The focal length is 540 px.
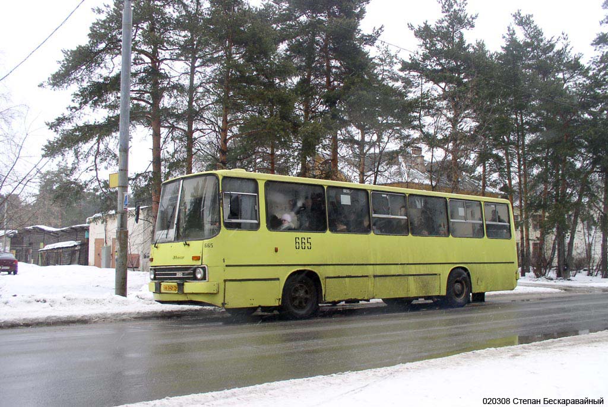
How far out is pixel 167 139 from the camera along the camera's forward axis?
22.1 metres

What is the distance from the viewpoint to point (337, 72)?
28016 mm

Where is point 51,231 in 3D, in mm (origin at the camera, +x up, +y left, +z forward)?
(-3115, 27834, 59500)

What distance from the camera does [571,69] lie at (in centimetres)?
3506

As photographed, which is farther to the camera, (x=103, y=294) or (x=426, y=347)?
(x=103, y=294)

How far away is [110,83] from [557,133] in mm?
27490

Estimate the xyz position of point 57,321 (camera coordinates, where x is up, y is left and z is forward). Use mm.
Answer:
(-2451, 5117, 11203)

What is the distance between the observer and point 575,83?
1387 inches

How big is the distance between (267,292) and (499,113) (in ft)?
78.9

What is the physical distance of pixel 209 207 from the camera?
429 inches

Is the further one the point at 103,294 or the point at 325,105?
the point at 325,105

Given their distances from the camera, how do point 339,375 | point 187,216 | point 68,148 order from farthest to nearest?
1. point 68,148
2. point 187,216
3. point 339,375

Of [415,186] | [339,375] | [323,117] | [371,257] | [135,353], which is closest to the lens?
[339,375]

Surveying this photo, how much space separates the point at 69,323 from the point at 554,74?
34.0m

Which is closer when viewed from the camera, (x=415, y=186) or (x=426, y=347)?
(x=426, y=347)

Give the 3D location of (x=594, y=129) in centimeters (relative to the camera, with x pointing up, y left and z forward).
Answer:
(447, -1741, 3234)

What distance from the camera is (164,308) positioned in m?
13.2

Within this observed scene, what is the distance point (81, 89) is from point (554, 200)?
2836cm

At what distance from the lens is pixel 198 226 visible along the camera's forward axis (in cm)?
1094

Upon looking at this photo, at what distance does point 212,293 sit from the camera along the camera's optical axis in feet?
34.5

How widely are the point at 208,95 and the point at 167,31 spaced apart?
289 cm

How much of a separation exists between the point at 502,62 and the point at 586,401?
113 feet

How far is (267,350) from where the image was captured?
7.69 meters
